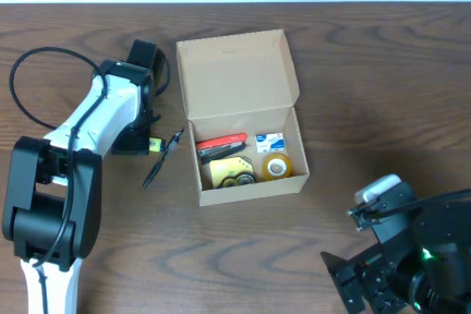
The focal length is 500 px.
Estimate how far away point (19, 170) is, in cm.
52.9
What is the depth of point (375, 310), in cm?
50.5
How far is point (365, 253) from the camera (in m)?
0.51
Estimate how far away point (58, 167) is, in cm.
55.8
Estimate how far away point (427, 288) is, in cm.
44.5
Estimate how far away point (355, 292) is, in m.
0.52
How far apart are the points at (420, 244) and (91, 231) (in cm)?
34.9
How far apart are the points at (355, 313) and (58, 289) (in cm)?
33.9
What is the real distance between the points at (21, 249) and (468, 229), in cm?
44.4
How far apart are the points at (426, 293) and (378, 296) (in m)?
0.06
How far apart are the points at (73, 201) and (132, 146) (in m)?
0.35
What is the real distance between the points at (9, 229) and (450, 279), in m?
0.44
